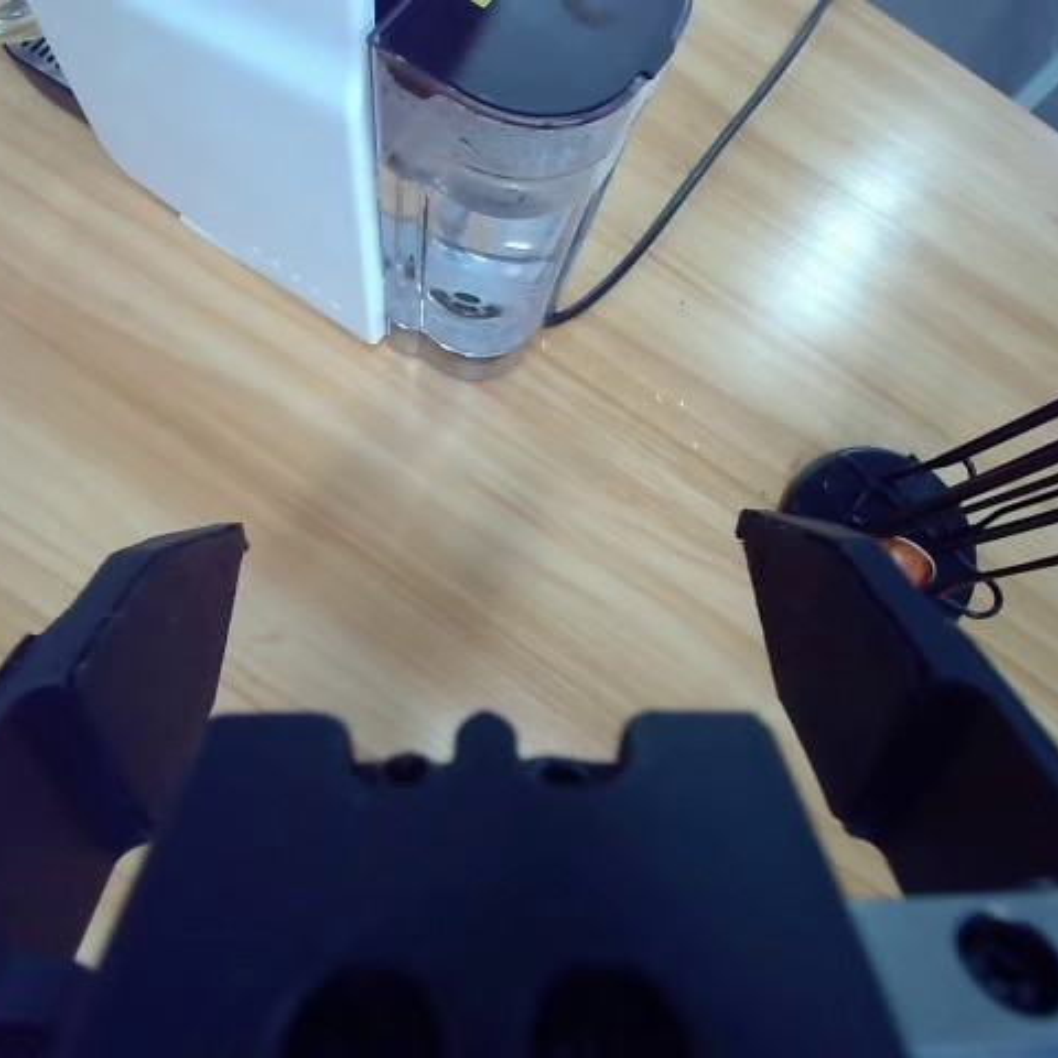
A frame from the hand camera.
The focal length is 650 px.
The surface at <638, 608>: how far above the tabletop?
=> 0.000 m
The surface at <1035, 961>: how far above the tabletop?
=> 0.274 m
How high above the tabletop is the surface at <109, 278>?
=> 0.000 m
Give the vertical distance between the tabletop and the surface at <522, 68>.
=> 0.167 m
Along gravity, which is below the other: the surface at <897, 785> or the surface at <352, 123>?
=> the surface at <352, 123>
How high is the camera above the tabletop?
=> 0.320 m
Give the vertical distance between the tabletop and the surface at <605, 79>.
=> 0.167 m
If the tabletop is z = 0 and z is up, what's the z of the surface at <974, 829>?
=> 0.253 m
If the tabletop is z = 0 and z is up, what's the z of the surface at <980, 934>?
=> 0.273 m
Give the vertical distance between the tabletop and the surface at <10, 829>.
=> 0.244 m
